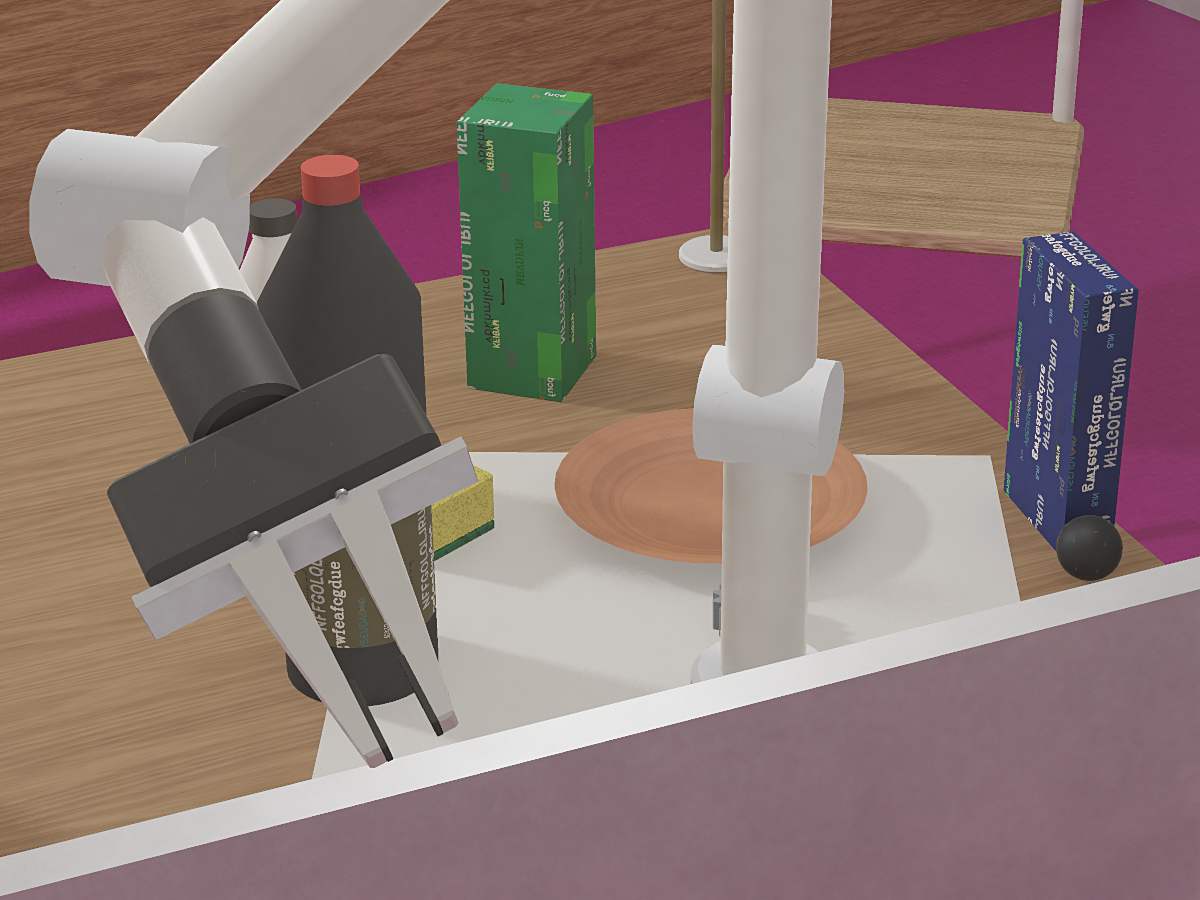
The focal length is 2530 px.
Q: Where along the depth axis is the ball near [1089, 548], counting from the camera?
A: Close to 1.52 m.
Q: If I'm looking through this camera, how far away is the surface at [387, 557]?
A: It's roughly 0.89 m from the lens.
Q: Find the distance between the ball near [1089, 548] and the box near [1068, 383].
A: Estimated: 0.10 m.
Q: How far from the camera would you say the surface at [838, 94] is?
A: About 4.75 m.
Q: Let me know the depth of the surface at [24, 47].
A: 3.96 m.
Q: Could you work out the distance between the surface at [487, 37] and the surface at [24, 47]?
A: It's about 0.84 m.
